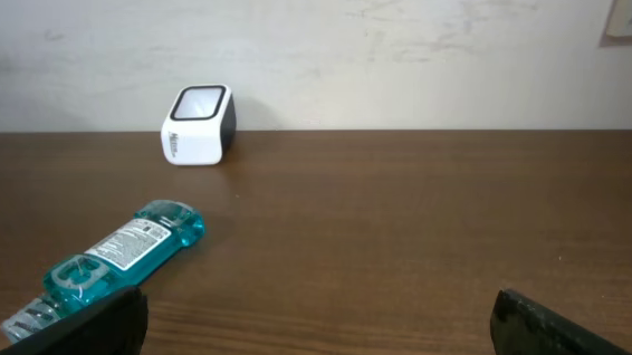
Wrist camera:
### What's the distance to pixel [93, 93] from the camera position?
About 666 mm.

### How much further from the lens than pixel [358, 16] is pixel [64, 124]?
About 171 mm.

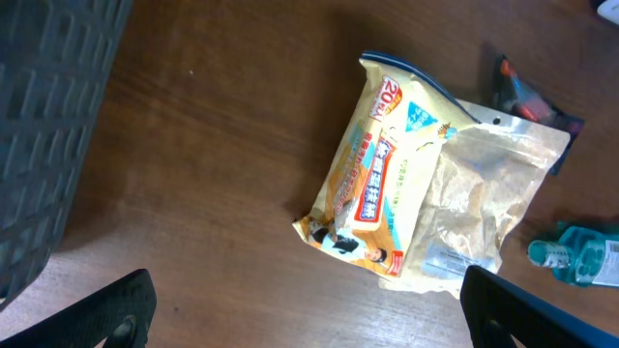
### What's the distance to pixel [342, 235] from the camera position?
About 296 mm.

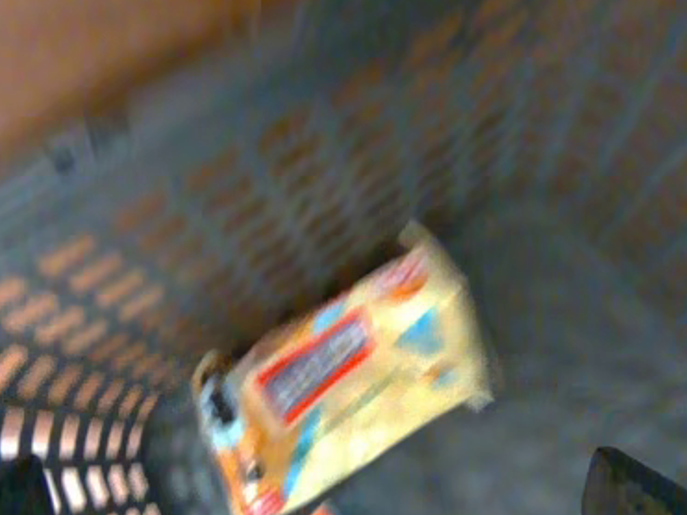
### What's the distance to pixel [323, 267] from the camera position?
About 387 mm.

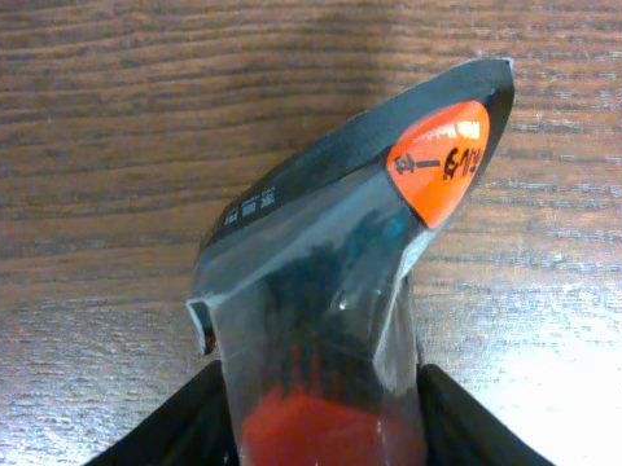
### What's the distance to pixel [391, 21] from the camera position?
About 89 mm.

